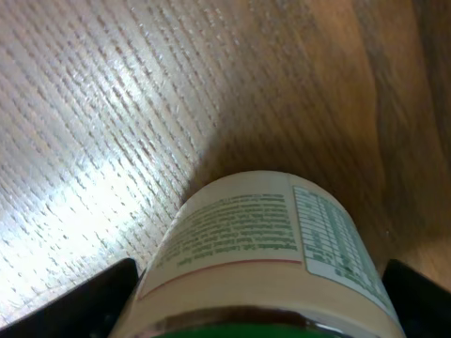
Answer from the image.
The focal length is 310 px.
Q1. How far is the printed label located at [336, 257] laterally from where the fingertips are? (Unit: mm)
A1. 19 right

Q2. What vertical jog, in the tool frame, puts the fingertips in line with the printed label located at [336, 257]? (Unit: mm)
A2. 23 up

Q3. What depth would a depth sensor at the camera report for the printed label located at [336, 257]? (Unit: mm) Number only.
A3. 70

